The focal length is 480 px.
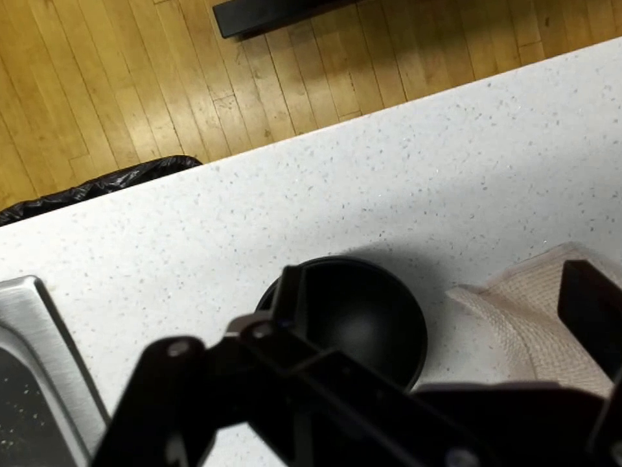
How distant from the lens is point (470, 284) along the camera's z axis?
1.230ft

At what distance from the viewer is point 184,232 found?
1.237ft

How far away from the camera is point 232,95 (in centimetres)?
130.3

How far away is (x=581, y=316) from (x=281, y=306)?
0.09 meters

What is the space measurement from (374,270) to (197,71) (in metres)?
1.13

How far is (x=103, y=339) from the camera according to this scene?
0.41 meters

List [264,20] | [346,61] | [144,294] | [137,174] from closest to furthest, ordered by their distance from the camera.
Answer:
1. [144,294]
2. [137,174]
3. [264,20]
4. [346,61]

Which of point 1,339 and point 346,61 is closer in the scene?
point 1,339

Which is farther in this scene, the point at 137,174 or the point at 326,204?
the point at 137,174

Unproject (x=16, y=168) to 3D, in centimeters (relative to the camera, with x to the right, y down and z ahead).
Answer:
(-81.0, -17.8, 137.5)

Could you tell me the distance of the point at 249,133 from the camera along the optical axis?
1.33 meters

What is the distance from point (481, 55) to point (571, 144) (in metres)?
1.00

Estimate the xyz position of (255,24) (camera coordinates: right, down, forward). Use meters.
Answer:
(-0.130, -0.497, 1.146)

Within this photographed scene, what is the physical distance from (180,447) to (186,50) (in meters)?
1.34

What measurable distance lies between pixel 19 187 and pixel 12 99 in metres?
0.24

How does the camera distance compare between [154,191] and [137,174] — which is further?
[137,174]

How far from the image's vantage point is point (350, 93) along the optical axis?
50.45 inches

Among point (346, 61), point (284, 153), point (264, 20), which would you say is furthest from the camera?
point (346, 61)

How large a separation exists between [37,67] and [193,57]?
0.41 metres

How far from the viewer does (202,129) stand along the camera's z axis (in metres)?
1.33

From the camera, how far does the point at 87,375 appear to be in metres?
0.41

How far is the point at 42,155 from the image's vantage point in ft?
4.47

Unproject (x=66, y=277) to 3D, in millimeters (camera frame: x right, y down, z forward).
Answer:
(-193, 35, 392)
